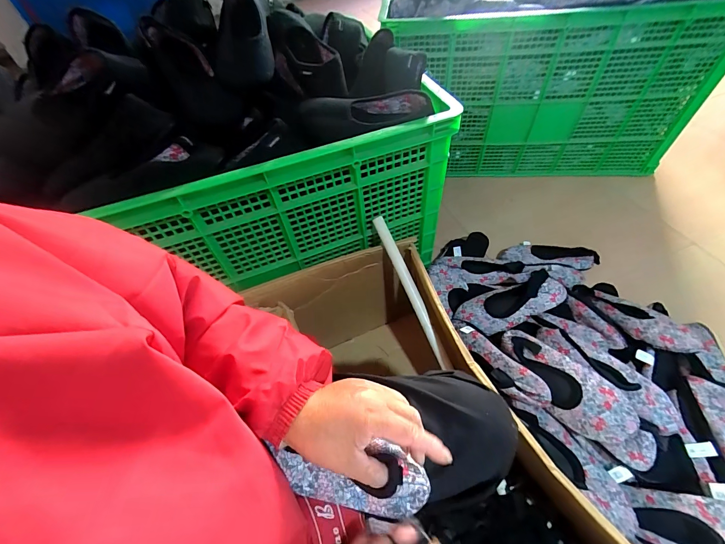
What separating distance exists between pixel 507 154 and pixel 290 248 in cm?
93.3

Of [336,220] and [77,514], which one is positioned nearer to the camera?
[77,514]

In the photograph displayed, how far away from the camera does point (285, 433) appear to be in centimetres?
29.1

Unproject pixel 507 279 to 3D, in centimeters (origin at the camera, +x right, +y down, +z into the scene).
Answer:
(39.5, 2.0, 87.7)

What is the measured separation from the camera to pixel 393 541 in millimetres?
281

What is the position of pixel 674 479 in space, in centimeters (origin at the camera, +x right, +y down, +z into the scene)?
(55.7, 37.1, 57.4)

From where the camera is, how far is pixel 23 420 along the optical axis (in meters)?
0.156

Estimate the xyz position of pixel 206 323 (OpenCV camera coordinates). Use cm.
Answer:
(-16.6, 5.6, 34.7)

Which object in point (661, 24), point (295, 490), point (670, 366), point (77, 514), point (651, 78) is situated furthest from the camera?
point (651, 78)

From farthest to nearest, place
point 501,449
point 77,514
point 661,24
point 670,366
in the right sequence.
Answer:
point 661,24 → point 670,366 → point 501,449 → point 77,514

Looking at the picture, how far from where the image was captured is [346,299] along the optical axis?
31.52 inches

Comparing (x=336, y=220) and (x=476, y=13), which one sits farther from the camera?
(x=476, y=13)

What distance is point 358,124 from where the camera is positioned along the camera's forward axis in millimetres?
570

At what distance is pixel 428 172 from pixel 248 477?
59.9 centimetres

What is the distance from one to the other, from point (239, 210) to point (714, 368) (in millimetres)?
998

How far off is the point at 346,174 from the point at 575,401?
0.597m

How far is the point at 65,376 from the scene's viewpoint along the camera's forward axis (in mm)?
170

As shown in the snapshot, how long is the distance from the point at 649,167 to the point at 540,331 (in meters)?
0.969

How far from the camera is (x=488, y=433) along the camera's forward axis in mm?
357

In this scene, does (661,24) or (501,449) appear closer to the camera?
(501,449)

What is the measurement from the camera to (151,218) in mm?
534

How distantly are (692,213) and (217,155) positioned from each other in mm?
1695

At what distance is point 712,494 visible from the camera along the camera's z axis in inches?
21.12
